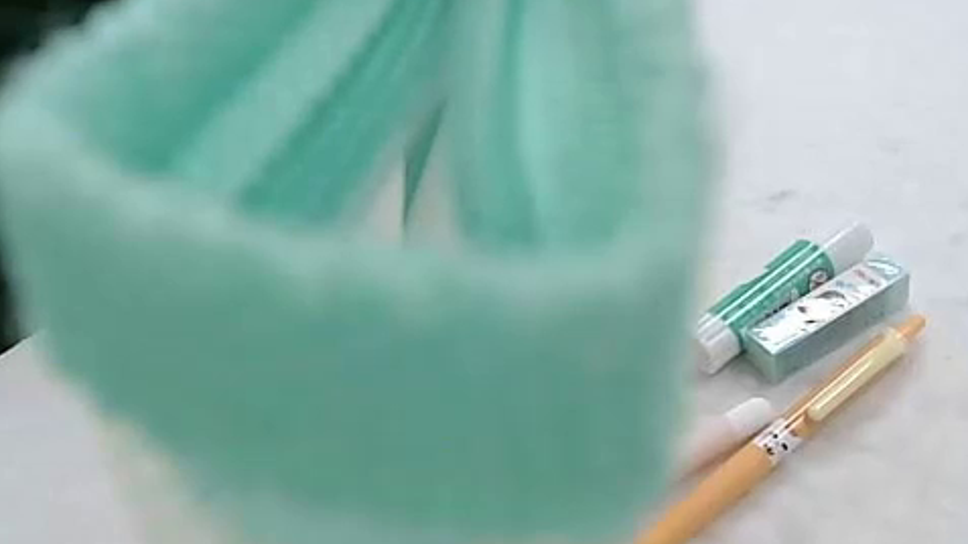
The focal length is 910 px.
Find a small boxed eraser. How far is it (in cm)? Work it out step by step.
Pixel: (869, 291)
Endpoints: (751, 362), (904, 270)
Apparent span = √((904 - 751)² + (362 - 270)²) = 179 px
Actual span ≈ 6.2 cm
Distance = focal length · actual span / apparent span = 910 · 6.2 / 179 = 31.5 cm
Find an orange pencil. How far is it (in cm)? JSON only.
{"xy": [800, 423], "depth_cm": 31.0}
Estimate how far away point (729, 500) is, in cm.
29.9
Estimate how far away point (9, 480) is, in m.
0.433
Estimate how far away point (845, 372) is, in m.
0.317
